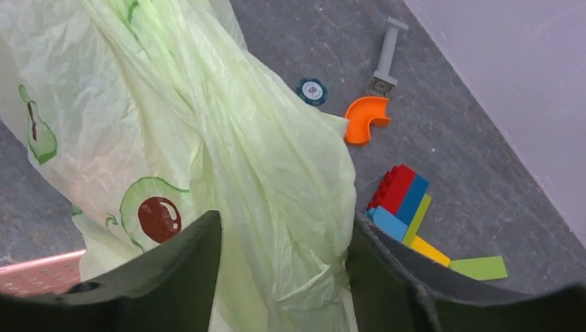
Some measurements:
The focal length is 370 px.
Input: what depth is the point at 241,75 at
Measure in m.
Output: about 0.128 m
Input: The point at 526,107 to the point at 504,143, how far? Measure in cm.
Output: about 5.6 cm
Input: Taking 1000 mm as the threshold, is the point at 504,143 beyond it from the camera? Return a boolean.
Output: false
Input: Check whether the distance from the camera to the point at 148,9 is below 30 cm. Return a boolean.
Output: true
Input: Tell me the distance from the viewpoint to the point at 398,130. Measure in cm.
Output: about 48.2 cm
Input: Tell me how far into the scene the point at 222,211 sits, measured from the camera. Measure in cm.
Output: about 14.0 cm
